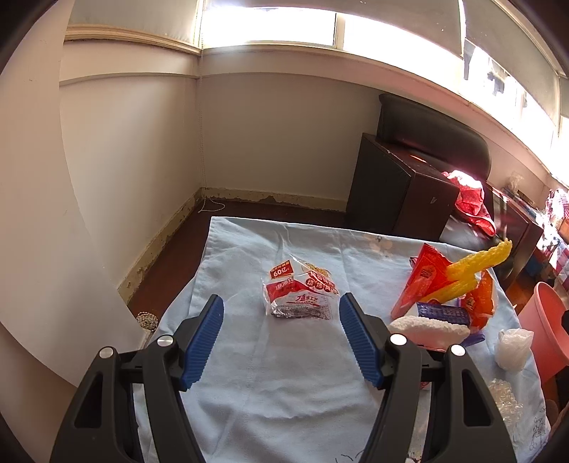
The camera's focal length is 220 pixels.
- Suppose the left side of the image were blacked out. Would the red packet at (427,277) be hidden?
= no
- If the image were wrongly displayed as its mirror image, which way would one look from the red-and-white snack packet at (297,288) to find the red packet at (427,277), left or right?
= left
